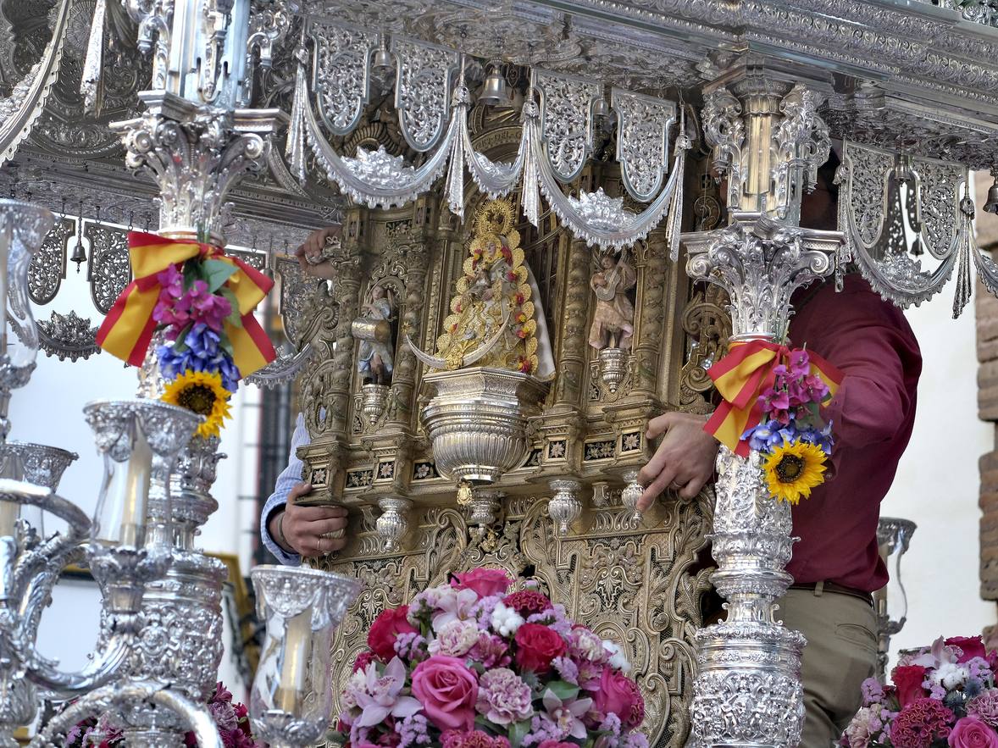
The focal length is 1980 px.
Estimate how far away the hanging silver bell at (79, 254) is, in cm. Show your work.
Opposite edges: (79, 236), (77, 273)
Actual size ≈ 12.9 cm
Apparent size = sqrt((79 - 77)^2 + (273 - 236)^2) = 37 px
Distance = focal length * actual size / apparent size = 1980 * 12.9 / 37 = 690.3 cm
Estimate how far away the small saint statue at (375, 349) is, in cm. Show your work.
Opposite edges: (377, 285), (375, 384)
Actual size ≈ 31.6 cm
Apparent size = sqrt((377 - 375)^2 + (384 - 285)^2) = 99 px
Distance = focal length * actual size / apparent size = 1980 * 31.6 / 99 = 632.0 cm
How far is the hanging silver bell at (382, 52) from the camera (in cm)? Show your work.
Opposite edges: (382, 34), (378, 69)
Actual size ≈ 8.7 cm
Apparent size = sqrt((382 - 378)^2 + (69 - 34)^2) = 35 px
Distance = focal length * actual size / apparent size = 1980 * 8.7 / 35 = 492.2 cm
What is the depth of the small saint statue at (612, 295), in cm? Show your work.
Opposite edges: (613, 255), (608, 347)
Actual size ≈ 27.5 cm
Apparent size = sqrt((613 - 608)^2 + (347 - 255)^2) = 92 px
Distance = focal length * actual size / apparent size = 1980 * 27.5 / 92 = 591.8 cm
